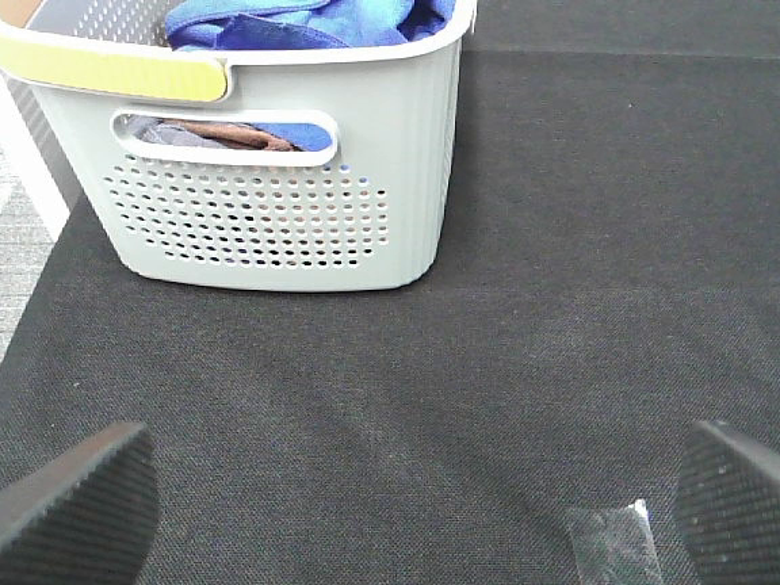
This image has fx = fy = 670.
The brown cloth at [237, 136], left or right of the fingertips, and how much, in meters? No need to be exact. left: 0.10 meters
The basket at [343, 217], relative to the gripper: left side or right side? left
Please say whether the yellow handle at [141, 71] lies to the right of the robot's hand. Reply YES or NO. NO
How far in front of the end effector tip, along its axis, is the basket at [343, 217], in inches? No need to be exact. around 12 inches
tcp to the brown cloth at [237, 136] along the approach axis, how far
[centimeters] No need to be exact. around 29 centimeters
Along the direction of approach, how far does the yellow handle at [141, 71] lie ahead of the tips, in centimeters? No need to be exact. around 24 centimeters
